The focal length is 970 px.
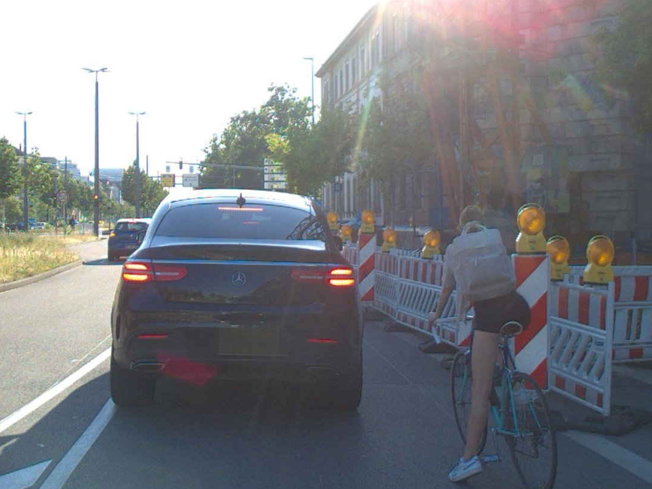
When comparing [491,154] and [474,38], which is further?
[491,154]

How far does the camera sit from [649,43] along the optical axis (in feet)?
39.7

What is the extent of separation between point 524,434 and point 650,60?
24.9 feet

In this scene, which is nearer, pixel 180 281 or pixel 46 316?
pixel 180 281

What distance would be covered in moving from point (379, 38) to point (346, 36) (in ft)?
21.6

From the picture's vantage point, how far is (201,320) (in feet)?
22.7

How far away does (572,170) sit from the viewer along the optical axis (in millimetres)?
16832

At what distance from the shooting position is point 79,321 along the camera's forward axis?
1379 centimetres

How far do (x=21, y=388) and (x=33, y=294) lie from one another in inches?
419

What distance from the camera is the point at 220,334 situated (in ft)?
22.9

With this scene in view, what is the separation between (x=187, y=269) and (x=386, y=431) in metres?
1.90

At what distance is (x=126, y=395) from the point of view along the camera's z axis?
7.30 meters

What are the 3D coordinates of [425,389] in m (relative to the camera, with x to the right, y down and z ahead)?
(0.91, 1.27, 9.05)

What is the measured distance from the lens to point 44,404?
7827 mm

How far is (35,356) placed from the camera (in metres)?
10.3

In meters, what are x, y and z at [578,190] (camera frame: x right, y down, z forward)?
(4.34, -0.89, 16.97)

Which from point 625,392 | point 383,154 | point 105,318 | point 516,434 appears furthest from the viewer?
point 383,154

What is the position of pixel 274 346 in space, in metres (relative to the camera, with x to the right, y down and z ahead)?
(-0.37, 0.70, 6.97)

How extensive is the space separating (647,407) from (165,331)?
13.8 feet

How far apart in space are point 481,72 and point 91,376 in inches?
372

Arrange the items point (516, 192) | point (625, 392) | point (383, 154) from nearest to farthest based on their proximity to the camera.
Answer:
1. point (625, 392)
2. point (516, 192)
3. point (383, 154)

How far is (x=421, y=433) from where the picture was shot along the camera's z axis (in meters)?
7.21

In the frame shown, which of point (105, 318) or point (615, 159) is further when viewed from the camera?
point (615, 159)
